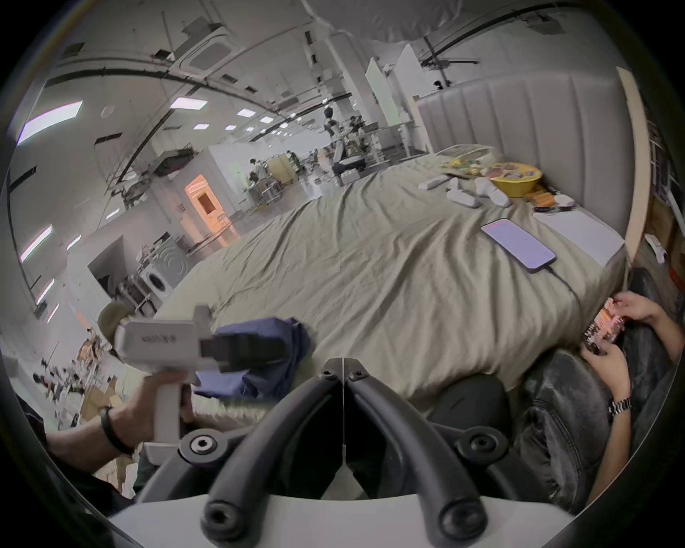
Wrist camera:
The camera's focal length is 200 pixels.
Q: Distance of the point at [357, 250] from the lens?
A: 488 mm
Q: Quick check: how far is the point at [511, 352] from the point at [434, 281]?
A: 170 mm
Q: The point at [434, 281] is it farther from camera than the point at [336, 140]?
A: no
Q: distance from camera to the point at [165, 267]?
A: 2042 mm
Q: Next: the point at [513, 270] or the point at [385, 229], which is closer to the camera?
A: the point at [513, 270]
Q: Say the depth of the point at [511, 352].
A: 180 mm
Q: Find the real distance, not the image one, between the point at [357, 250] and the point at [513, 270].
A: 341 mm
